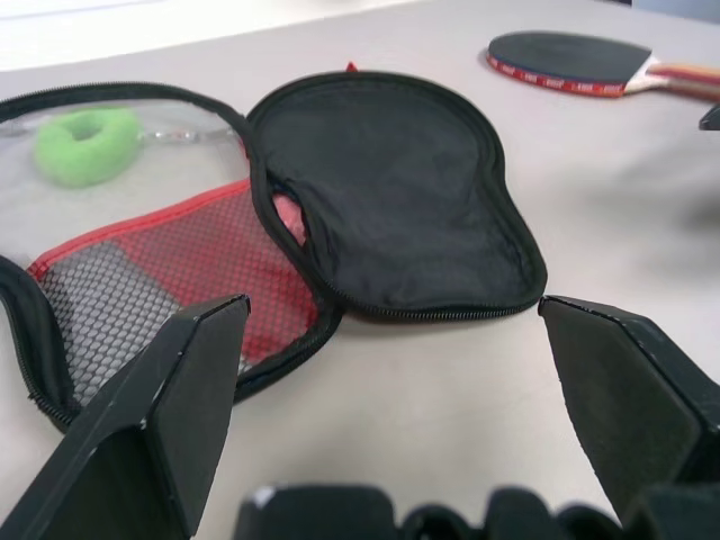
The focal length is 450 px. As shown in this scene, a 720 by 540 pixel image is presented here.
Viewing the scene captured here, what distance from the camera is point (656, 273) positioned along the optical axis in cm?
22.6

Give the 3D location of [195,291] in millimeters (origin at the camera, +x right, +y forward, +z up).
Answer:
(-78, 208, -10)

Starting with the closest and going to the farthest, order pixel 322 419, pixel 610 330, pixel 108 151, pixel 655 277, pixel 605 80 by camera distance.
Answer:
pixel 610 330, pixel 322 419, pixel 655 277, pixel 108 151, pixel 605 80

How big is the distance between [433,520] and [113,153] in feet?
1.044

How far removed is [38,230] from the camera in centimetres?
24.9

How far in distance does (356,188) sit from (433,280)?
0.086 metres

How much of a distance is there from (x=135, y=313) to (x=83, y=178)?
137 mm

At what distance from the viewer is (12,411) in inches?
6.62

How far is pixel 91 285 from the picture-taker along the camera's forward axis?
8.36 inches

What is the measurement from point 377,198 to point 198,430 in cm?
19.9

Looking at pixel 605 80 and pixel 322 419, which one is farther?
pixel 605 80

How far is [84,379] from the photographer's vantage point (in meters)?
0.177

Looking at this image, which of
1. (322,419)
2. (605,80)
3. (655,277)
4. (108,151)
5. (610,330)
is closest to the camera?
(610,330)

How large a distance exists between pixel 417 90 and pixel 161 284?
10.65 inches

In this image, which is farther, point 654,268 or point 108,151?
point 108,151

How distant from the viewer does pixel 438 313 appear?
0.644 ft

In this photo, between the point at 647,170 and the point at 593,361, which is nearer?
the point at 593,361

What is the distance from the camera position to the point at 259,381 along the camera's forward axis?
0.175m

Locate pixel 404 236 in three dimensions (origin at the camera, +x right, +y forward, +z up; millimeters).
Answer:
(22, 229, 18)

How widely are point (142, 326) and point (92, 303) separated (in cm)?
3.1

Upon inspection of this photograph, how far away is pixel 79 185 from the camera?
0.278 meters

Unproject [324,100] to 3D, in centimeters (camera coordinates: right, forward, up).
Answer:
(-3.0, 36.1, 14.0)

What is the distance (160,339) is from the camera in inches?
2.85
